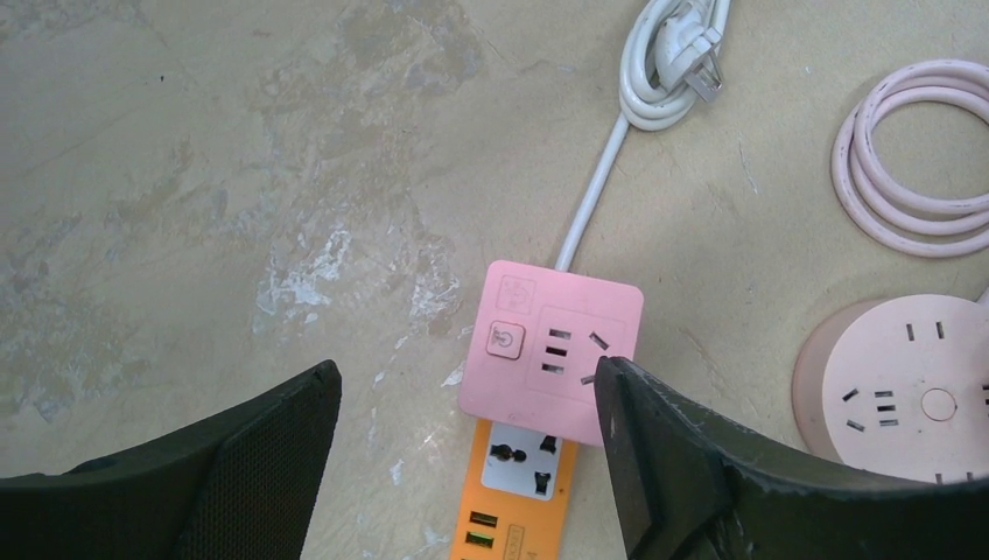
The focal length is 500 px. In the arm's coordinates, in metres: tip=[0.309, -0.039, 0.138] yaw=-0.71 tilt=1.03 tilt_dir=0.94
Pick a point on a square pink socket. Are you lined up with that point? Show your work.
Square pink socket: pixel (551, 351)
Spot straight below the gripper: (492, 368)
Gap right in the picture ≈ 0.021 m
Gap up in the picture ≈ 0.006 m
Picture right, in the arm's axes = (cos(yaw), sin(yaw)) = (cos(-0.71), sin(-0.71)) = (0.758, -0.652)
Picture up, in the arm's axes = (-sin(yaw), cos(yaw)) = (0.652, 0.758)
Move = gap right × picture right + gap up × picture up = 0.021 × (0.758, -0.652) + 0.006 × (0.652, 0.758) = (0.020, -0.009) m
New position = tip + move = (0.309, -0.039) + (0.020, -0.009) = (0.329, -0.048) m
Distance to move = √(0.020² + (-0.009)²) = 0.022 m
Lined up (within 0.02 m)? 0.022 ≥ 0.02, so no
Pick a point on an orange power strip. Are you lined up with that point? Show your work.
Orange power strip: pixel (520, 491)
Spot straight below the gripper: (492, 368)
Gap right in the picture ≈ 0.004 m
Gap up in the picture ≈ -0.056 m
Picture right, in the arm's axes = (cos(yaw), sin(yaw)) = (cos(-0.71), sin(-0.71)) = (0.758, -0.652)
Picture up, in the arm's axes = (-sin(yaw), cos(yaw)) = (0.652, 0.758)
Move = gap right × picture right + gap up × picture up = 0.004 × (0.758, -0.652) + (-0.056) × (0.652, 0.758) = (-0.033, -0.045) m
New position = tip + move = (0.309, -0.039) + (-0.033, -0.045) = (0.276, -0.084) m
Distance to move = √((-0.033)² + (-0.045)²) = 0.056 m
Lined up (within 0.02 m)? 0.056 ≥ 0.02, so no
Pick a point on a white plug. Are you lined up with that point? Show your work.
White plug: pixel (695, 56)
Spot straight below the gripper: (492, 368)
Gap right in the picture ≈ 0.092 m
Gap up in the picture ≈ 0.149 m
Picture right, in the arm's axes = (cos(yaw), sin(yaw)) = (cos(-0.71), sin(-0.71)) = (0.758, -0.652)
Picture up, in the arm's axes = (-sin(yaw), cos(yaw)) = (0.652, 0.758)
Move = gap right × picture right + gap up × picture up = 0.092 × (0.758, -0.652) + 0.149 × (0.652, 0.758) = (0.167, 0.053) m
New position = tip + move = (0.309, -0.039) + (0.167, 0.053) = (0.476, 0.014) m
Distance to move = √(0.167² + 0.053²) = 0.175 m
Lined up (within 0.02 m)? 0.175 ≥ 0.02, so no
